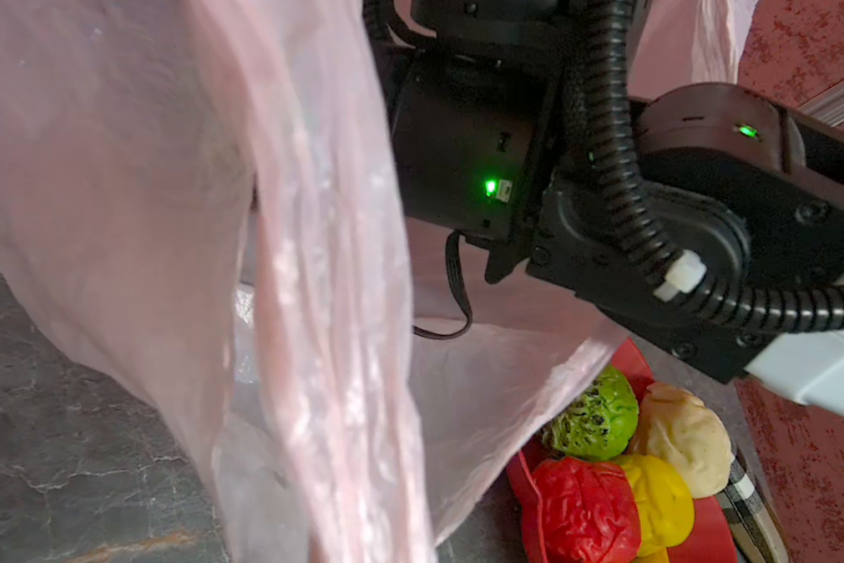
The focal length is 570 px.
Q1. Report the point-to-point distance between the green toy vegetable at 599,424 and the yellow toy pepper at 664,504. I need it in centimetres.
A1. 6.3 cm.

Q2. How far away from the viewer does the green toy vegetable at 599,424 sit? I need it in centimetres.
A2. 38.0 cm.

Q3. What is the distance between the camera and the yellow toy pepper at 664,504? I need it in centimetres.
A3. 37.3 cm.

